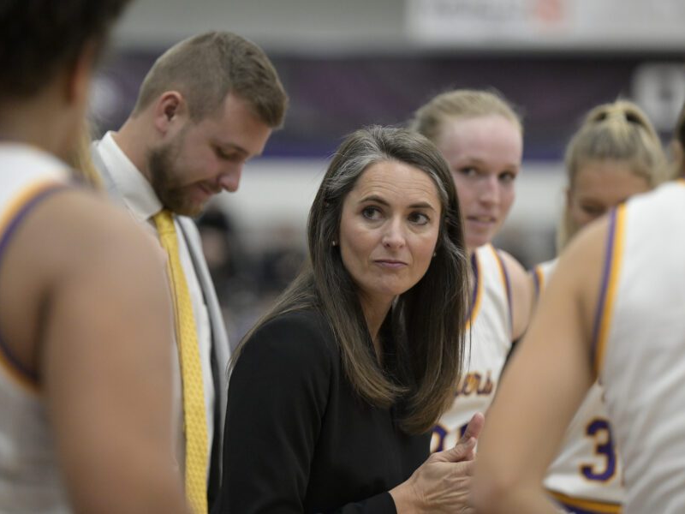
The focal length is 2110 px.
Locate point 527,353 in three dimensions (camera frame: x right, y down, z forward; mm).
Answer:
(291, 152, 3338)

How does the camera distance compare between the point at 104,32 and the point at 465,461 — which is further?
the point at 465,461

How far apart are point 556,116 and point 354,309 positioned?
67.4 feet

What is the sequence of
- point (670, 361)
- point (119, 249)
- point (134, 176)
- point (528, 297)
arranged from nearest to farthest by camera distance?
point (119, 249)
point (670, 361)
point (134, 176)
point (528, 297)

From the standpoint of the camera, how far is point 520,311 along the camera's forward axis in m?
7.46

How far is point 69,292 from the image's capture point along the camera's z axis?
8.38ft

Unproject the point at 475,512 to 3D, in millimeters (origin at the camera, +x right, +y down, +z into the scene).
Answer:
(214, 411, 3400)

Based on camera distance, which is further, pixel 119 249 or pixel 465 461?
pixel 465 461

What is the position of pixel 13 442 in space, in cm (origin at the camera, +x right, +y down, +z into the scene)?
(-42, 24, 268)

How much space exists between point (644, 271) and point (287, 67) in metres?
21.9

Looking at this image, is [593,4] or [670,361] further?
[593,4]

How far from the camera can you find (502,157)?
7539mm

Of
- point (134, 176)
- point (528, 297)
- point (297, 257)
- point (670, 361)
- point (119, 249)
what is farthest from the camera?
point (297, 257)

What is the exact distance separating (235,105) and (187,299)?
2.09 feet

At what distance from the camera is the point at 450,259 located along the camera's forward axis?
5.80 metres

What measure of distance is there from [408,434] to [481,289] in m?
2.17

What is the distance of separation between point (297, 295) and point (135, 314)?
2.55m

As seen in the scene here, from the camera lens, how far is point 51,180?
265cm

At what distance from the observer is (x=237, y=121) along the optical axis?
6445mm

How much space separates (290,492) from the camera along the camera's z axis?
14.9 feet

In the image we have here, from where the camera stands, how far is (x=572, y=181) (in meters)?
8.41

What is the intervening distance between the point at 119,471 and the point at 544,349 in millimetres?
948

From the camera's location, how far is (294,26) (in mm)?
29031
